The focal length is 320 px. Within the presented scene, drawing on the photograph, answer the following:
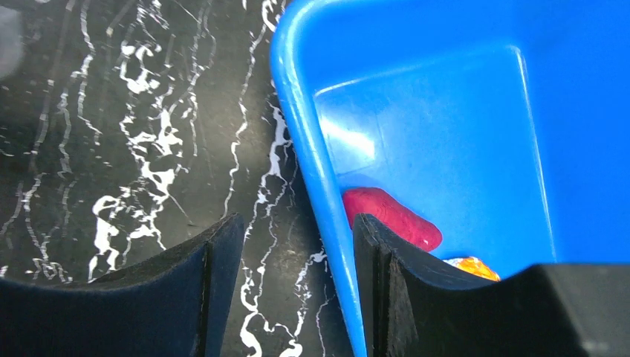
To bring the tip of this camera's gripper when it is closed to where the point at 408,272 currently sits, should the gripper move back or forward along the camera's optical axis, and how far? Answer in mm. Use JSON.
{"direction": "back", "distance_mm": 74}

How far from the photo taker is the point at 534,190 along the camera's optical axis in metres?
0.356

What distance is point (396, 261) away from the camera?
0.282 feet

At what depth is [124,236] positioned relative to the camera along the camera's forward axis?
0.281 metres

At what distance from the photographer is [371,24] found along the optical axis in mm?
222

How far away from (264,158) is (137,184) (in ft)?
0.372

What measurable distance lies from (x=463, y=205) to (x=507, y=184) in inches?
2.26

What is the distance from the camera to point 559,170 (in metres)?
0.340

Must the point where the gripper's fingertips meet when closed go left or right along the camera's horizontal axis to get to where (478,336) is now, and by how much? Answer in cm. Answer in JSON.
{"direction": "right", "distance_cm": 3.2}

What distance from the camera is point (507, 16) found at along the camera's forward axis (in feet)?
0.954

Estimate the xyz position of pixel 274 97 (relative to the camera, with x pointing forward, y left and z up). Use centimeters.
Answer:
(29.7, 3.8, 7.7)

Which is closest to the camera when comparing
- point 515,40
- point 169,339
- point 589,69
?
point 169,339

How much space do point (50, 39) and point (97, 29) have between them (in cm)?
3.6

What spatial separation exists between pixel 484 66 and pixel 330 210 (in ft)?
0.856

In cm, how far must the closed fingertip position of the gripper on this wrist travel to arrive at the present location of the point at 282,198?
15.9

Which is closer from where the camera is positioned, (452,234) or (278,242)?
(278,242)

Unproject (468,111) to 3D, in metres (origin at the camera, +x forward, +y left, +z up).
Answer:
(0.334, -0.159, 0.073)

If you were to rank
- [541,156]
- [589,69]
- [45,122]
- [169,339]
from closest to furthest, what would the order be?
[169,339] < [45,122] < [589,69] < [541,156]

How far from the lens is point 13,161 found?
0.854ft

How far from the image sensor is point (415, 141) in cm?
32.4

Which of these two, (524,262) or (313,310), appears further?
(524,262)

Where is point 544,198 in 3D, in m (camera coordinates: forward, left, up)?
(0.359, -0.257, -0.019)

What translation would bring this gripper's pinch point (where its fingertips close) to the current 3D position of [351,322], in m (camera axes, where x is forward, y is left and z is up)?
(0.049, -0.030, -0.070)

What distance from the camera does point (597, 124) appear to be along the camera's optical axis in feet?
0.972

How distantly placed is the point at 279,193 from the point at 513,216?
258 mm

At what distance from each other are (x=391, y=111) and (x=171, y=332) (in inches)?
11.34

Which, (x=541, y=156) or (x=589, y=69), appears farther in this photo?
(x=541, y=156)
